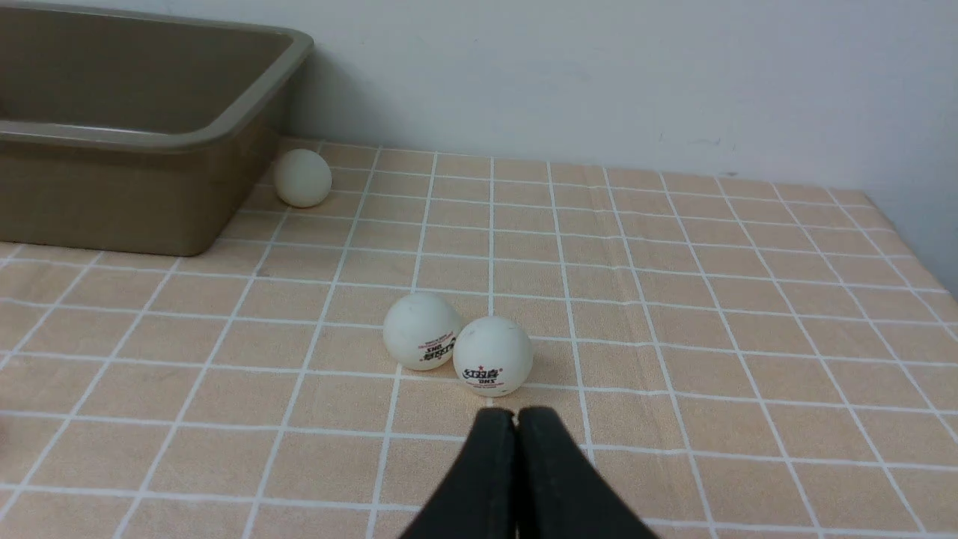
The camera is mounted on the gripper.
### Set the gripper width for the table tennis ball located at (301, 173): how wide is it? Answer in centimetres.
~3.8 centimetres

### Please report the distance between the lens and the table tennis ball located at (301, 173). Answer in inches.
~18.2 inches

